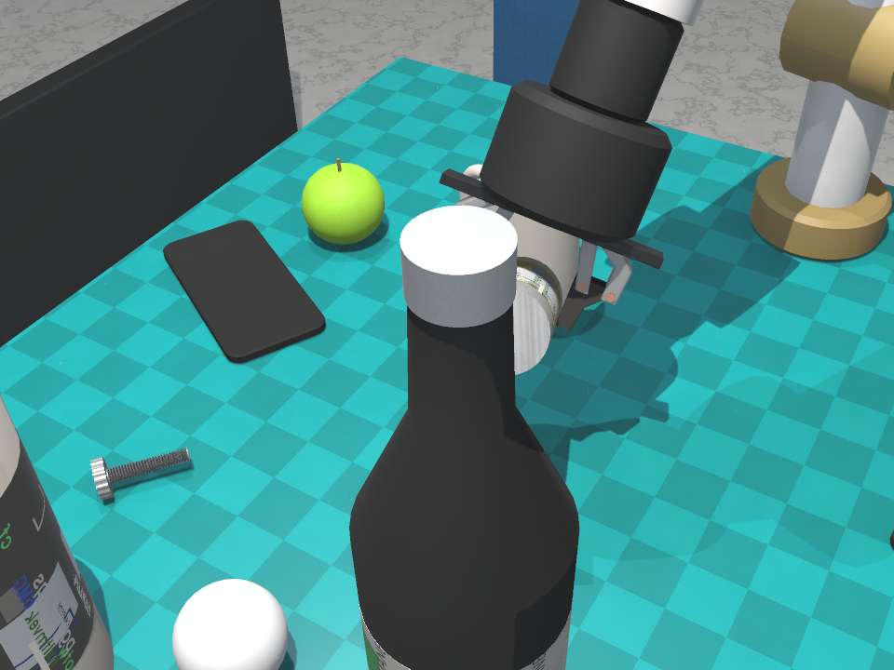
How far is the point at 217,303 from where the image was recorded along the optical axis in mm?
700

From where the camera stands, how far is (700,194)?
0.801 meters

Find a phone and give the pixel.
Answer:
[243,290]

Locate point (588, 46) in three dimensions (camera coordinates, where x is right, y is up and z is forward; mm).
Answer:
(65, 132, 460)

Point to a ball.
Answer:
(230,629)

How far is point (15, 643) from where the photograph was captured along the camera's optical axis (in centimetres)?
41.8

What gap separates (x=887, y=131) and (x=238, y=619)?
100.93 inches

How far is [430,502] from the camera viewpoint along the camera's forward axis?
29.3 centimetres

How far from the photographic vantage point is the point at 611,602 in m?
0.522

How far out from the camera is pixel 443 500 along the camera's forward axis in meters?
0.292

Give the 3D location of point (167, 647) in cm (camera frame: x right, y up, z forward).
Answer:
(-14.2, -15.8, 50.9)

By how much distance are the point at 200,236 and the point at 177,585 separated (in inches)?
12.15

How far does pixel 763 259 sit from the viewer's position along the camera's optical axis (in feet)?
2.416

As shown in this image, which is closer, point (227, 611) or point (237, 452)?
point (227, 611)

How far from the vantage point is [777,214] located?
28.65 inches

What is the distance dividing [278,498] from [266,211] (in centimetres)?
29.5

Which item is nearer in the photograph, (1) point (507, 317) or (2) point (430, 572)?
(1) point (507, 317)

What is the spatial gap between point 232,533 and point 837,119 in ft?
1.565

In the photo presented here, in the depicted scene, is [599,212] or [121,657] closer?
[599,212]
